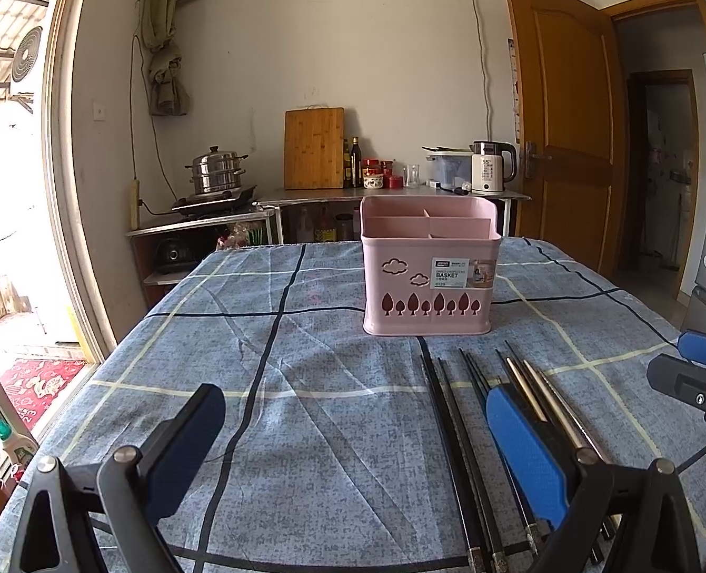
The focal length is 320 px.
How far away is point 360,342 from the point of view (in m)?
0.33

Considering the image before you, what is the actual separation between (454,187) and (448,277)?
1292 mm

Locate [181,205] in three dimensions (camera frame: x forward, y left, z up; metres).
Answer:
(1.259, 0.754, 0.360)

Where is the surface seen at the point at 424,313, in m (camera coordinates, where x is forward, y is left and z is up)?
(0.347, -0.077, -0.029)

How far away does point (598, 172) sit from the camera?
1.32 meters

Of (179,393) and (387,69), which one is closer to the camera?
(179,393)

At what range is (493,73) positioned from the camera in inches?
56.83

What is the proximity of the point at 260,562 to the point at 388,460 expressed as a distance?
11.2cm

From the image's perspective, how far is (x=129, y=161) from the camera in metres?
1.17

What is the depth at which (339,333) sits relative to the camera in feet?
1.18

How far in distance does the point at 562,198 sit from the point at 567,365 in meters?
1.51

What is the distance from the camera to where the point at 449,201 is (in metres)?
0.38

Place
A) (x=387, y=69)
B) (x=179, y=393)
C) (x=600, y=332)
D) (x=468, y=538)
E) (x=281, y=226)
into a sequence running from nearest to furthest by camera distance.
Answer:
(x=468, y=538) → (x=179, y=393) → (x=600, y=332) → (x=281, y=226) → (x=387, y=69)

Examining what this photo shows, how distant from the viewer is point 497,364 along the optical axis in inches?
11.48

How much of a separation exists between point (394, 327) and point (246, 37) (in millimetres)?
1848

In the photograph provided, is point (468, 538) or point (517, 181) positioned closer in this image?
point (468, 538)

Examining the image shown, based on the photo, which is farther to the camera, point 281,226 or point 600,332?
point 281,226

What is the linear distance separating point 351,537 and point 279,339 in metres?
0.24

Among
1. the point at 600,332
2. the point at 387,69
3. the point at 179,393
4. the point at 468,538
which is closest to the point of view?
the point at 468,538

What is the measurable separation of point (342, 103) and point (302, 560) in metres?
1.79

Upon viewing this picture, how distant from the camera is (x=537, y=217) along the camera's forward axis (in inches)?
56.03

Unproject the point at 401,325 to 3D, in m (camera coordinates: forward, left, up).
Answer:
(0.354, -0.054, -0.043)

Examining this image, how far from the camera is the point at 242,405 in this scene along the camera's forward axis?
25.3cm
